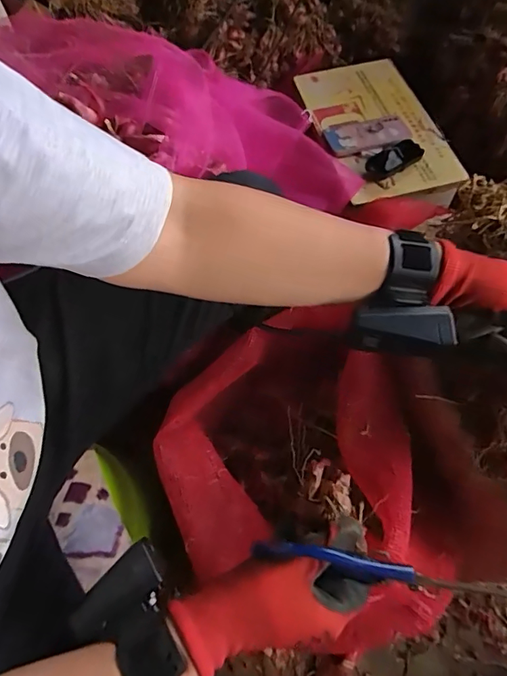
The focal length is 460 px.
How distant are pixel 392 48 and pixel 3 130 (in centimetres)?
121.2

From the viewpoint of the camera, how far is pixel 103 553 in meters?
0.491

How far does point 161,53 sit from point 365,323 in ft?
1.312

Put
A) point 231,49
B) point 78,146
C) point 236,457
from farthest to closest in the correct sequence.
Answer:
1. point 231,49
2. point 236,457
3. point 78,146

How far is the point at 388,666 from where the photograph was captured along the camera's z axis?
72.3 cm

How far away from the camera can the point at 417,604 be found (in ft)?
1.852

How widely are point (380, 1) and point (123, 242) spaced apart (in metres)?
1.284

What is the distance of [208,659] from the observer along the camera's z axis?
325 mm

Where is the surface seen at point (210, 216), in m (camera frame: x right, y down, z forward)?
(-0.030, -0.083, 0.301)

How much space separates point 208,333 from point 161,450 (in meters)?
0.150

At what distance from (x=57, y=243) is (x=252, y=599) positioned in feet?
0.893

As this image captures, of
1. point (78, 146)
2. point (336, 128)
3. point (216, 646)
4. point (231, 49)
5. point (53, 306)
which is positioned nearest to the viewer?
point (78, 146)

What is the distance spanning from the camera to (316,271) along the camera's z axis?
1.087 ft

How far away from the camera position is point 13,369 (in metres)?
0.312

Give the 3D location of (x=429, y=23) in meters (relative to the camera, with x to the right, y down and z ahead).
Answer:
(0.436, -0.791, 1.113)

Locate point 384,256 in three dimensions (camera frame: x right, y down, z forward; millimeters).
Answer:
(95, -62, 341)

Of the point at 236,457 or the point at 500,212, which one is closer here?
the point at 500,212

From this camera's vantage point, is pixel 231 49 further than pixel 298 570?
Yes

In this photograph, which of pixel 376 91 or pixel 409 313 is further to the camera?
pixel 376 91

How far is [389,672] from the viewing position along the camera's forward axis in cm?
72.0

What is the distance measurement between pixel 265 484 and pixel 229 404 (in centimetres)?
15.0

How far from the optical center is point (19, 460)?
0.326m

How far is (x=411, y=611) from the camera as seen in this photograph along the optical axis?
22.37 inches
